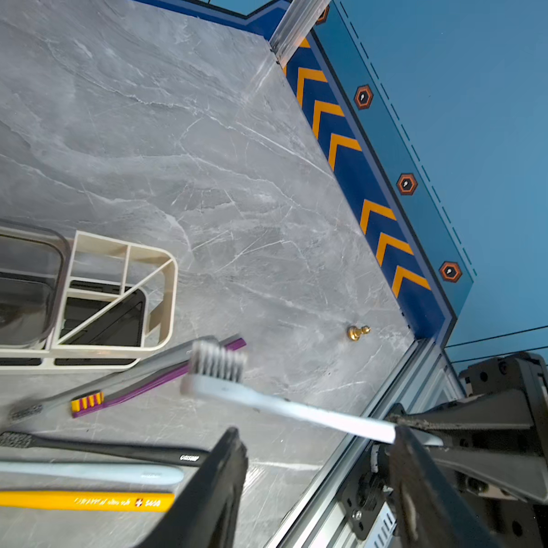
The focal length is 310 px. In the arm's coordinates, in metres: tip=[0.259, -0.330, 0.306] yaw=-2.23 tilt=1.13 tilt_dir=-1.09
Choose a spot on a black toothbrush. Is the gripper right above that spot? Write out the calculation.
Black toothbrush: at (169, 455)
Where the gripper would land: (115, 446)
Gap right in the image ≈ 0.050 m
Gap up in the image ≈ -0.007 m
Image right, in the arm's axes = (cos(yaw), sin(yaw)) = (cos(-2.23), sin(-2.23)) = (-0.612, -0.790)
Image up, in the arm's axes = (-sin(yaw), cos(yaw)) = (0.790, -0.612)
Move = gap right × image right + gap up × image up = 0.050 × (-0.612, -0.790) + (-0.007) × (0.790, -0.612) = (-0.036, -0.035) m
Target = tip + move = (0.259, -0.330) + (-0.036, -0.035) = (0.223, -0.365) m
Length of the move = √((-0.036)² + (-0.035)²) = 0.050 m
Lined up (within 0.02 m)? 0.050 ≥ 0.02, so no
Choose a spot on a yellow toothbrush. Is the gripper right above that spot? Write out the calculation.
Yellow toothbrush: at (151, 501)
Where the gripper would land: (115, 446)
Gap right in the image ≈ 0.041 m
Gap up in the image ≈ -0.042 m
Image right, in the arm's axes = (cos(yaw), sin(yaw)) = (cos(-2.23), sin(-2.23)) = (-0.612, -0.790)
Image up, in the arm's axes = (-sin(yaw), cos(yaw)) = (0.790, -0.612)
Move = gap right × image right + gap up × image up = 0.041 × (-0.612, -0.790) + (-0.042) × (0.790, -0.612) = (-0.058, -0.007) m
Target = tip + move = (0.259, -0.330) + (-0.058, -0.007) = (0.201, -0.337) m
Length of the move = √((-0.058)² + (-0.007)²) = 0.058 m
Lined up (within 0.02 m)? 0.058 ≥ 0.02, so no
